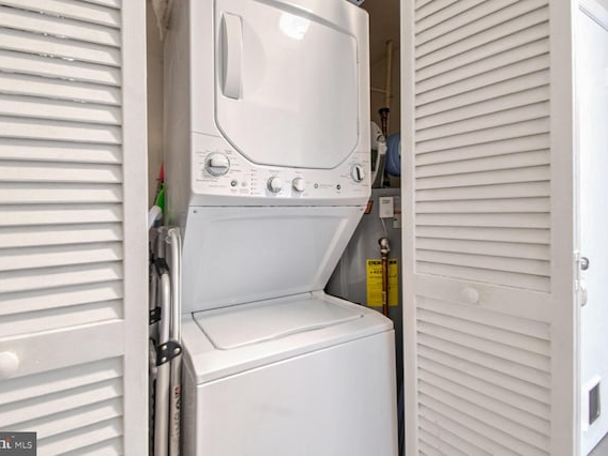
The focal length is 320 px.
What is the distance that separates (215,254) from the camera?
1.32 metres

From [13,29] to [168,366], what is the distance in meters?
0.91

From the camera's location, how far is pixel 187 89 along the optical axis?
3.61 ft

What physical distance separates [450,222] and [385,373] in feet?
2.28

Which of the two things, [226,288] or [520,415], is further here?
[226,288]

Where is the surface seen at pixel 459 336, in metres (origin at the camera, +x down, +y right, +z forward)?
(0.40, 0.57, 1.17)

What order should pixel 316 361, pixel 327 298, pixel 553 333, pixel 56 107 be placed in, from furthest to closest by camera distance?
pixel 327 298, pixel 316 361, pixel 553 333, pixel 56 107

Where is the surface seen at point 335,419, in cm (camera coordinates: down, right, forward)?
(72, 12, 122)

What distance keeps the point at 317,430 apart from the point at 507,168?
1.11 meters

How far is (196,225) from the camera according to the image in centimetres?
119

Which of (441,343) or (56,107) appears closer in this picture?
(56,107)

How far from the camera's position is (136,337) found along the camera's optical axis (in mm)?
787

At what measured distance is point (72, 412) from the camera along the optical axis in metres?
0.74

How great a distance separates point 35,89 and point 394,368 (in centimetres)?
152

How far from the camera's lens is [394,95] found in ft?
8.20

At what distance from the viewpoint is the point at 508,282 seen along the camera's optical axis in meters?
1.03

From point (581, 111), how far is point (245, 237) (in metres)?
2.17

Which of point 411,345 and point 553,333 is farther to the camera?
point 411,345

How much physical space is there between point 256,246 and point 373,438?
93 centimetres

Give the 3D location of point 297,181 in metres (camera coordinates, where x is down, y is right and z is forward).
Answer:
(-0.19, -0.03, 1.29)

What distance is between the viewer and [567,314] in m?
0.90

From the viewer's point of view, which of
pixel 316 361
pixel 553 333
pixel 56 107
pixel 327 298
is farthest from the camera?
pixel 327 298

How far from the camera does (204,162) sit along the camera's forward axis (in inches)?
42.6
